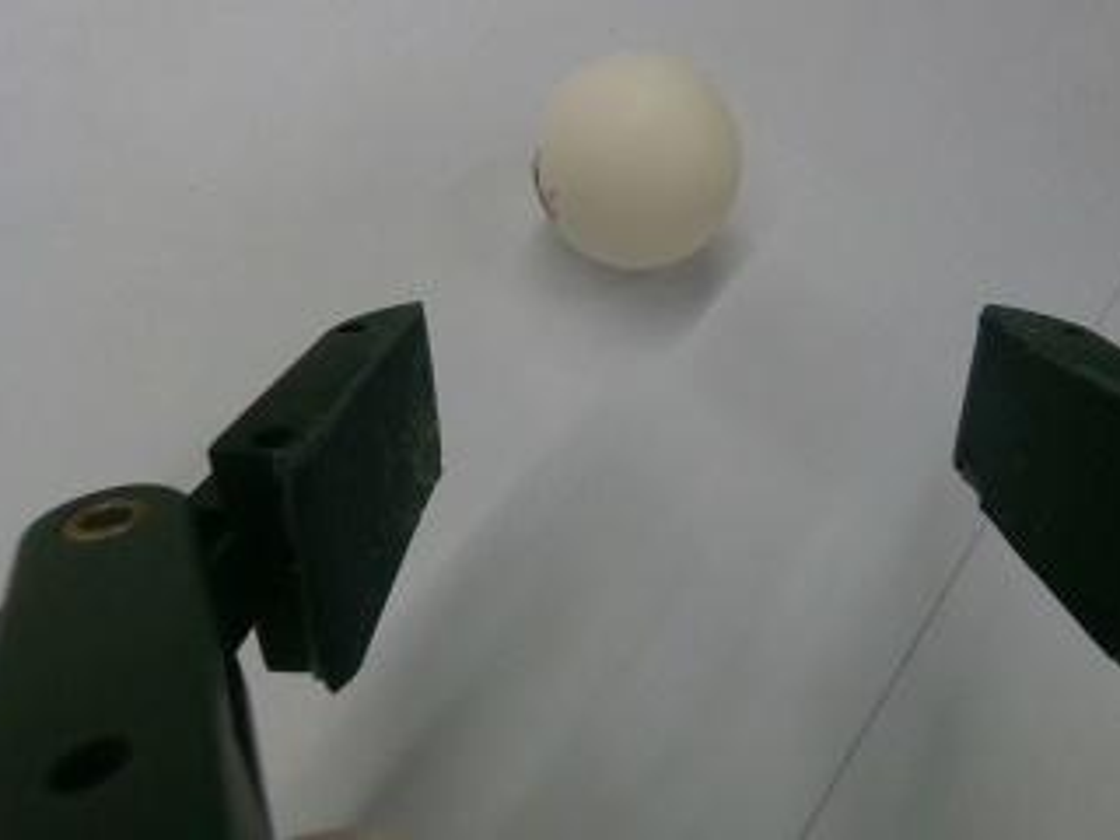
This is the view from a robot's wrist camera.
For the ball, the width is 4 cm.
From where the picture was taken, the ball is about 13 cm away.
Straight-line distance, the ball at (638, 159) to the bare white table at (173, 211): 10 cm.
